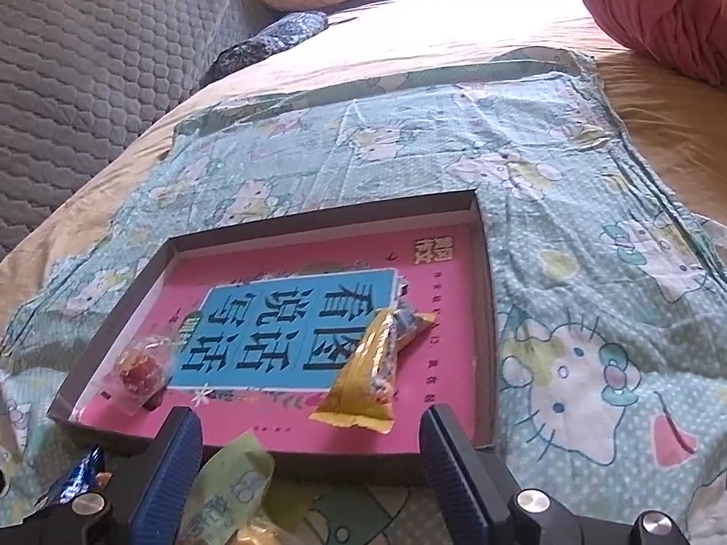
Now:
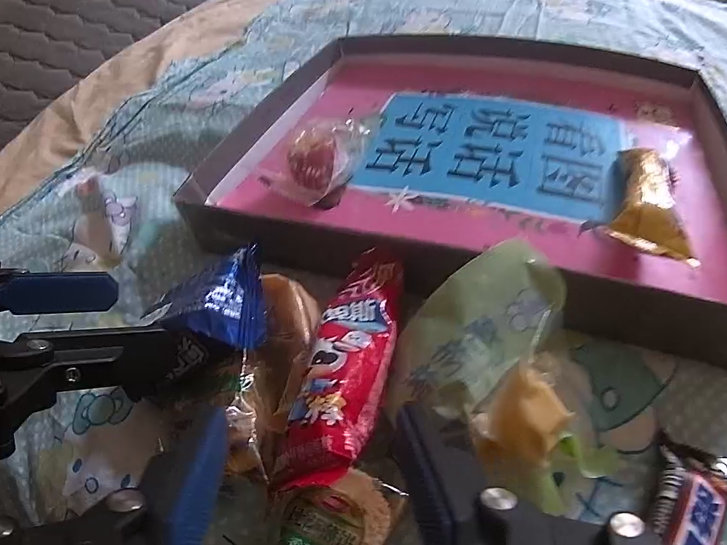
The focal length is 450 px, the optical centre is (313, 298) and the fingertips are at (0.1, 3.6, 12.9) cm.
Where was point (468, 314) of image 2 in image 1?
[207, 494]
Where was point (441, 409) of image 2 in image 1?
out of view
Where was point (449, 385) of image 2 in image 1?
[196, 542]
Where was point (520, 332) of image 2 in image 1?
[246, 502]
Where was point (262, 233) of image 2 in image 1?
[107, 436]
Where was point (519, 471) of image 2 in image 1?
out of view
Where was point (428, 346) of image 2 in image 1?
[187, 517]
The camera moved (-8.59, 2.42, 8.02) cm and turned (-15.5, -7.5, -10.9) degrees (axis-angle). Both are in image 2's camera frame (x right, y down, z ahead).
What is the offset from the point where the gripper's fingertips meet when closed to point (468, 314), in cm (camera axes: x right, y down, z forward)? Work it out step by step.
Same point in image 1: (207, 494)
Lens distortion: too large to triangulate
Estimated depth ≈ 14.1 cm
Right of the camera ≈ 5.1 cm
Down from the camera ≈ 0.5 cm
From the fingertips = (right, down, depth) − fingertips = (5.1, 0.5, 14.1) − (0.1, 3.6, 12.9) = (5.0, -3.1, 1.2) cm
Is that point where the fingertips would close? no
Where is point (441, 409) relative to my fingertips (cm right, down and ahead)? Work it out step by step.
Same point in image 1: out of view, so can't triangulate
Estimated depth ≈ 13.1 cm
Right of the camera ≈ 3.9 cm
Down from the camera ≈ 3.4 cm
From the fingertips = (right, down, depth) − fingertips = (3.9, 3.4, 13.1) − (0.1, 3.6, 12.9) = (3.8, -0.2, 0.2) cm
Is that point where the fingertips would close? maybe
